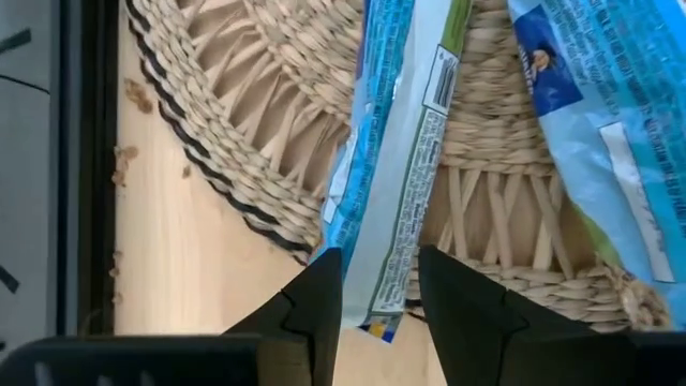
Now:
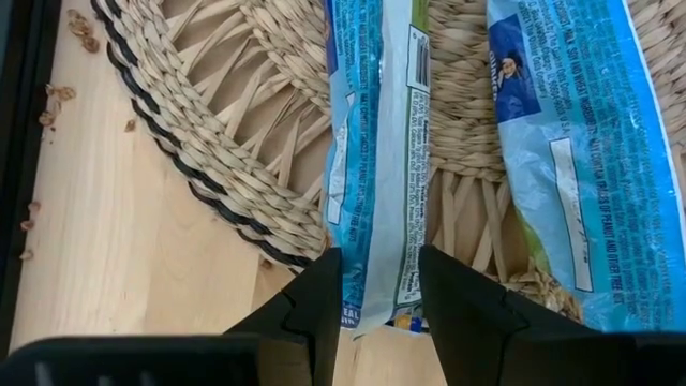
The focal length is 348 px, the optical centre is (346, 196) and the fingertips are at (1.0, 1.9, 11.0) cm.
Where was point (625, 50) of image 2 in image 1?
[670, 20]
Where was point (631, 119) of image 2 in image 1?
out of view
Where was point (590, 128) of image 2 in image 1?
[643, 108]
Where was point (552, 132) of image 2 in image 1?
[600, 118]
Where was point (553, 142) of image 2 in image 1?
[602, 128]
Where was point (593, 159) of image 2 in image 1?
[652, 140]
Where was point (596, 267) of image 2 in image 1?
[675, 256]
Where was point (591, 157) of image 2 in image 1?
[649, 138]
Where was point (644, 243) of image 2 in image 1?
out of view
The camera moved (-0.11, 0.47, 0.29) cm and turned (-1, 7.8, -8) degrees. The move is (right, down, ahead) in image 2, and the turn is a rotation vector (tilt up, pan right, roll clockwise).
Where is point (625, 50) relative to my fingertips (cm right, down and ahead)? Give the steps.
In image 1: (670, 20)
Lens distortion: small
With the camera's turn undone = (670, 20) rotated by (1, -7.8, 8) degrees = (612, 71)
Shift in y = 71 - 50 = 21 px
Pixels from centre = 71 - 196 = -125 px
Depth = (focal length · move down - pixels from centre · move ahead) / shift = (348 · 0.47 - (-125) · 0.29) / 21 = (163.56 - (-36.25)) / 21 = 199.81 / 21 = 9.5 cm
Right of the camera = (x - centre x) · depth / focal length = (625 - 346) · 9.5 / 348 = 7.6 cm
Down from the camera = (y - centre y) · depth / focal length = (50 - 196) · 9.5 / 348 = -4.0 cm
Offset = (right, down, depth) - fingertips = (7.6, -4.0, 9.5) - (1.0, 1.9, 11.0) = (6.6, -5.9, -1.5) cm
Would closing now pinch that exact spot? no
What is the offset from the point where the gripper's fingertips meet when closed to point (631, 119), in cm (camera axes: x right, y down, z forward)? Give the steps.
In image 1: out of view, so can't triangulate
Depth by eye ≈ 9.1 cm
Right of the camera = (x - centre x) · depth / focal length = (631 - 346) · 9.1 / 348 = 7.5 cm
Down from the camera = (y - centre y) · depth / focal length = (119 - 196) · 9.1 / 348 = -2.0 cm
Offset = (right, down, depth) - fingertips = (7.5, -2.0, 9.1) - (1.0, 1.9, 11.0) = (6.5, -3.9, -1.9) cm
Would closing now pinch that exact spot? no
